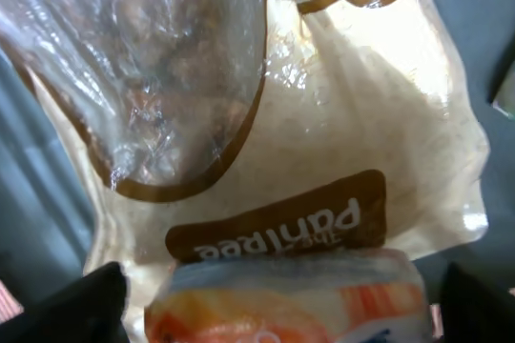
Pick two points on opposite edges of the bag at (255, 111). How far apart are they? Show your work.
Physical size ≈ 13.9 cm
Edge pixels: (73, 164), (456, 53)
Size in pixels = √((456 − 73)² + (164 − 53)²) = 399 px
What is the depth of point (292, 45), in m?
0.081
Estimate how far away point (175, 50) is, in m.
0.086
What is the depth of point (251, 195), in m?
0.095
